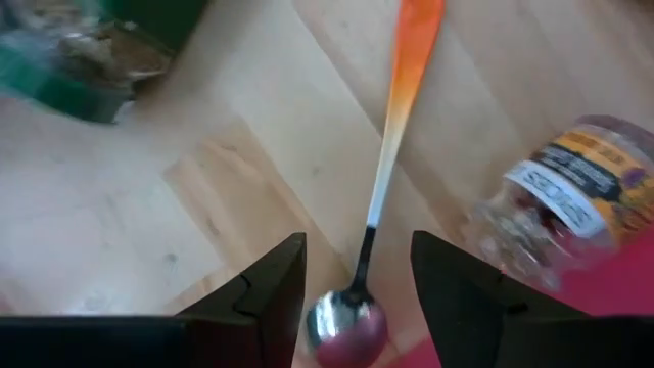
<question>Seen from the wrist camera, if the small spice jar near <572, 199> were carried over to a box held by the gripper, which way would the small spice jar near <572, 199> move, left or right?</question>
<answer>left</answer>
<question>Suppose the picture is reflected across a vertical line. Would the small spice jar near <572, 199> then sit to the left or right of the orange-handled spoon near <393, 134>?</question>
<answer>left</answer>
